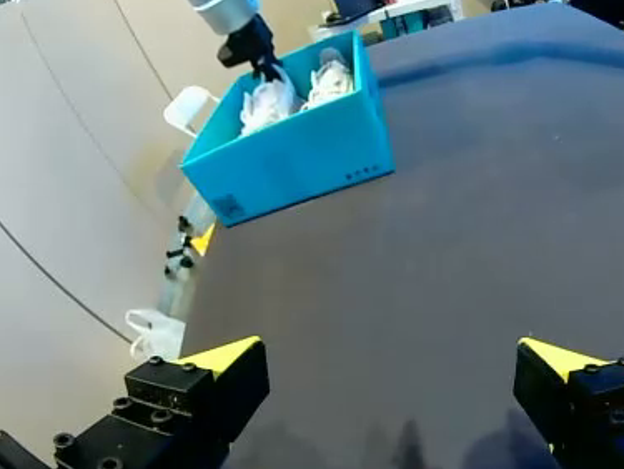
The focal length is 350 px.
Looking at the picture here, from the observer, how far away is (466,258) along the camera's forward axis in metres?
0.349

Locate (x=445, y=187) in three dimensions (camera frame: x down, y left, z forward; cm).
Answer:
(-6.2, -17.2, 43.3)

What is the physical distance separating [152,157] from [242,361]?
2.331 metres

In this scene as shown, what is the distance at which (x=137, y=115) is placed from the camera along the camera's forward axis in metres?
2.006

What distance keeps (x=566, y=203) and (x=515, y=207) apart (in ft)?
0.209

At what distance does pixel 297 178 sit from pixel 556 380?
0.473 metres

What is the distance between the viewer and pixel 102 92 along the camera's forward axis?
5.622 feet

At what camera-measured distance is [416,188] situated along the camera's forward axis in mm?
455

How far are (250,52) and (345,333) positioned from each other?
528 mm

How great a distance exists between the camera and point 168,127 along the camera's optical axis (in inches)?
91.73

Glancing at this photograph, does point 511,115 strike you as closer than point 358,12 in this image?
Yes

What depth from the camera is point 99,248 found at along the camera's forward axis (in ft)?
4.954

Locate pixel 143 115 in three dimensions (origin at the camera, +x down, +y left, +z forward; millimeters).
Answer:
(-747, 1162, 2074)

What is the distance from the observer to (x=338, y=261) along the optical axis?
17.10 inches

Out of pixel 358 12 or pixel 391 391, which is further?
pixel 358 12

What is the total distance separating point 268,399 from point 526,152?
449 millimetres

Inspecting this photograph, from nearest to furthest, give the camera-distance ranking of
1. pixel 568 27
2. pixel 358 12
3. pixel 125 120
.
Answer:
pixel 568 27 < pixel 358 12 < pixel 125 120

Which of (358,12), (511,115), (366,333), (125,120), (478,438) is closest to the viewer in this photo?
(478,438)

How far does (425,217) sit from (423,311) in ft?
0.433

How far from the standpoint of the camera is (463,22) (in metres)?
0.829

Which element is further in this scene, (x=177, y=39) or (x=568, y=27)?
(x=177, y=39)

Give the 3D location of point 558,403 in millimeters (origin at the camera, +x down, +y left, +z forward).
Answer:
(45, -59, 66)

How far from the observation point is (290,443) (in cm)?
30.7
